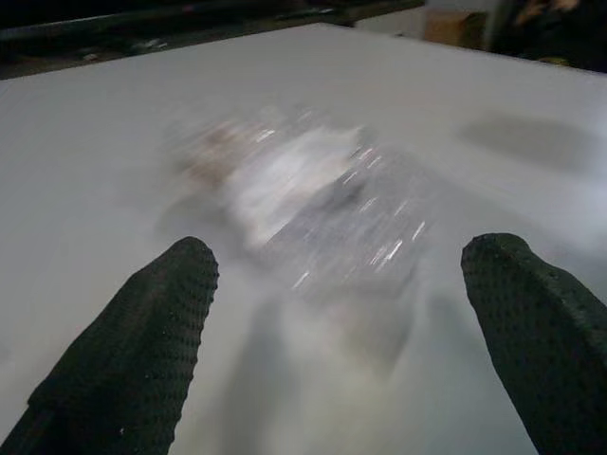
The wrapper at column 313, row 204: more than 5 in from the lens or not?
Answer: yes
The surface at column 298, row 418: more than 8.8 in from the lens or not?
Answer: no
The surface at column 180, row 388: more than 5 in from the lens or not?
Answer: no
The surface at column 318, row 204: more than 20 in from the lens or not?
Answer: no
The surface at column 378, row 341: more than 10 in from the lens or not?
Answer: no
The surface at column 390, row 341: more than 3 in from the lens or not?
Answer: yes
